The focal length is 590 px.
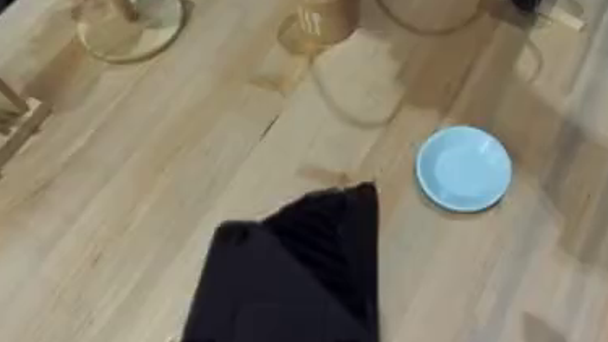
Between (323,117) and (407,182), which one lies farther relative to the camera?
(323,117)

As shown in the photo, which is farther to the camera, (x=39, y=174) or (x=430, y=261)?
(x=39, y=174)

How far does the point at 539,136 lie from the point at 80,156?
403mm

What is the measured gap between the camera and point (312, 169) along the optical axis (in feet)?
1.68

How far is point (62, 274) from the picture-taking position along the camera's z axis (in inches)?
19.50

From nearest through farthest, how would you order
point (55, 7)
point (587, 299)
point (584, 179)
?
point (587, 299) < point (584, 179) < point (55, 7)

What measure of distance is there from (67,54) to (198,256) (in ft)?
0.85

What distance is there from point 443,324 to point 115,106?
0.35 meters

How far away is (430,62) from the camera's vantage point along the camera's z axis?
1.792ft

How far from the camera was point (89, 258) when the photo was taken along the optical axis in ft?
1.64

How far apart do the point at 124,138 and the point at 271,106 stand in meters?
0.13

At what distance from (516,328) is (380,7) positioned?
0.33m

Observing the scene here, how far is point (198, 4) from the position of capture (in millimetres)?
613

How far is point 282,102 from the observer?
0.55m

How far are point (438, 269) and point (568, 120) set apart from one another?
0.18 metres

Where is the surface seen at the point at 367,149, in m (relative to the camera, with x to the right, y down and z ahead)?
(0.056, -0.018, 0.512)

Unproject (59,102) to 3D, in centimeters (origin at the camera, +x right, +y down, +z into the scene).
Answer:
(-22.3, -6.3, 57.5)

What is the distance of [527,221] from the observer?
18.23 inches

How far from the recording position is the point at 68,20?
0.62m

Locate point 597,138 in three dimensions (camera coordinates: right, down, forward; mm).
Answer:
(256, -28, 488)

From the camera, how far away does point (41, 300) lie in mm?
488

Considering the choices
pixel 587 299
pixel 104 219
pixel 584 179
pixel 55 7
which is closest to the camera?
pixel 587 299

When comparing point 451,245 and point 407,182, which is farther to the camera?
point 407,182
